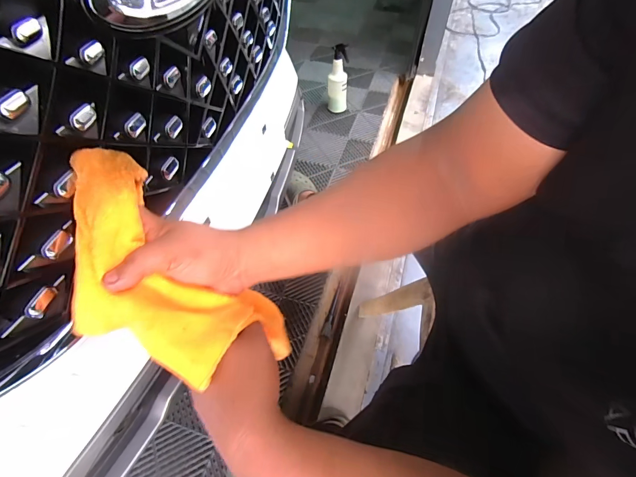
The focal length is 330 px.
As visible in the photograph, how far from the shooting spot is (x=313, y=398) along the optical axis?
88.4 centimetres

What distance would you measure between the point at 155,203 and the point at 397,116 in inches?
60.31

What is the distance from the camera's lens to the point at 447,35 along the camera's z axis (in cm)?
219.4

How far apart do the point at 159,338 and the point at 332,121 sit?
143.9 cm

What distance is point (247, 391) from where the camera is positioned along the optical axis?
28.1 cm

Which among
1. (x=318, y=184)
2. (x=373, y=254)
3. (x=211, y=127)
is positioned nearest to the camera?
(x=373, y=254)

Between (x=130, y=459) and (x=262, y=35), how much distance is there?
0.731 metres

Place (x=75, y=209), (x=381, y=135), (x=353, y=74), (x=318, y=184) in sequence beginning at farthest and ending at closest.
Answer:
(x=353, y=74)
(x=381, y=135)
(x=318, y=184)
(x=75, y=209)

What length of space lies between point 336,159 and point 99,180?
120.1 centimetres

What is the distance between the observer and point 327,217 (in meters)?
0.326

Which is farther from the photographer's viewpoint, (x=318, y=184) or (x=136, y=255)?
(x=318, y=184)

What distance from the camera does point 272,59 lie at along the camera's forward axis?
0.648 m

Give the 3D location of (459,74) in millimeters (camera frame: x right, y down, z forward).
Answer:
(818, -949, 1912)

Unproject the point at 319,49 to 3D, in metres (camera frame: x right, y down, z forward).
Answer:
(0.011, -1.132, 1.983)

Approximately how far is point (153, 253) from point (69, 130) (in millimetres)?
123

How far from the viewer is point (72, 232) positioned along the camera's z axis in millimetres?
305

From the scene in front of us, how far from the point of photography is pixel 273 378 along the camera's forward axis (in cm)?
29.9

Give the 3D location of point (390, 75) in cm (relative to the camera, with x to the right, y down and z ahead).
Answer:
(39.8, -89.8, 182.4)

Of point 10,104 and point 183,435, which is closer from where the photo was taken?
point 10,104

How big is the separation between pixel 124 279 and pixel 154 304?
0.115ft

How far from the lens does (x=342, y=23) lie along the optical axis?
2.324 m

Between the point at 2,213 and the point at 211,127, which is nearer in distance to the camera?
the point at 2,213

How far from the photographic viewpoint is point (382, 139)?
1.505 meters
